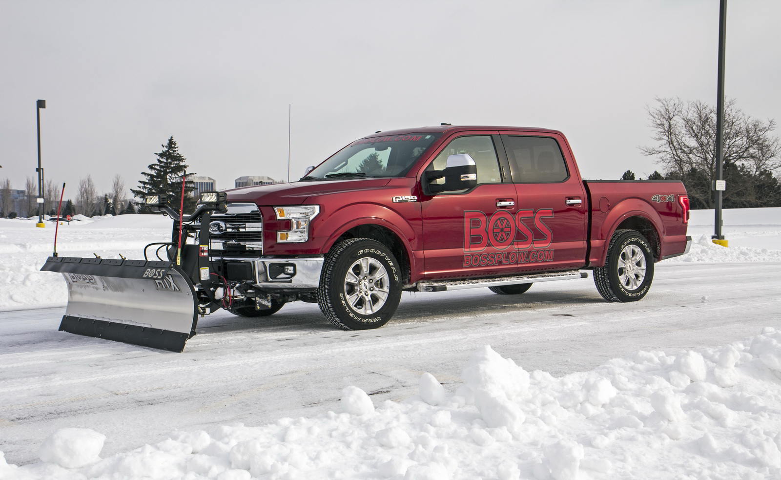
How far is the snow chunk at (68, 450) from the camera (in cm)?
291.8
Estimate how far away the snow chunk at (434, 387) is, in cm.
372.1
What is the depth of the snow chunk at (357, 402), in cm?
353.7
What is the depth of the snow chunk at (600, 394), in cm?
363.9
